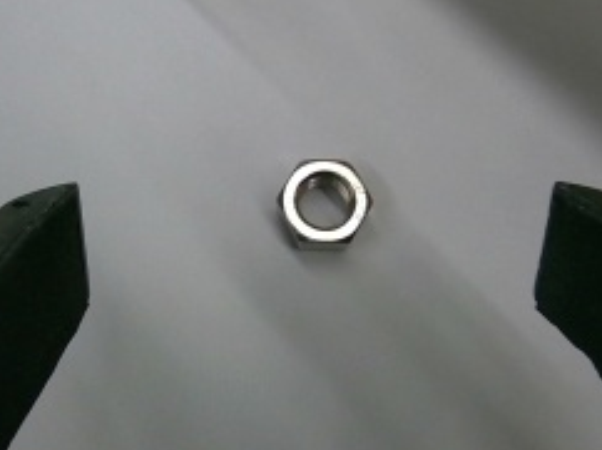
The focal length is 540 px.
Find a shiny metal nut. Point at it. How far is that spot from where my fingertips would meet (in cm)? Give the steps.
Where the fingertips would meet: pixel (307, 215), depth ≈ 11.2 cm
Shiny metal nut: pixel (327, 175), depth ≈ 13.6 cm
Forward = object depth - fingertip depth = 13.6 - 11.2 = 2.4 cm
Right of the fingertips ≈ 0.7 cm
Down from the fingertips ≈ -0.8 cm
Straight-line distance = sqrt(forward^2 + right^2 + down^2) = sqrt(2.4^2 + 0.7^2 + (-0.8)^2) = 2.6 cm
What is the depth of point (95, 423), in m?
0.129
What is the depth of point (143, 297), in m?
0.138
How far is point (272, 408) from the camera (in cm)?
12.8
